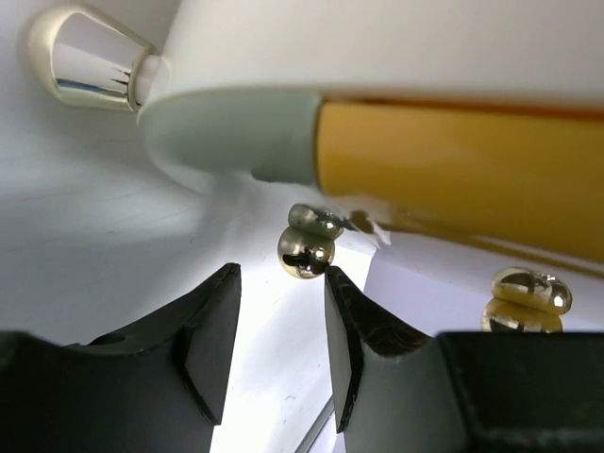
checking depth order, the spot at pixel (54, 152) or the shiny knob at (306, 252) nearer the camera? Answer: spot at pixel (54, 152)
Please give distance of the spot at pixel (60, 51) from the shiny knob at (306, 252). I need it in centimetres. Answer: 9
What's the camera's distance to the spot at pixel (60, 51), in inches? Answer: 4
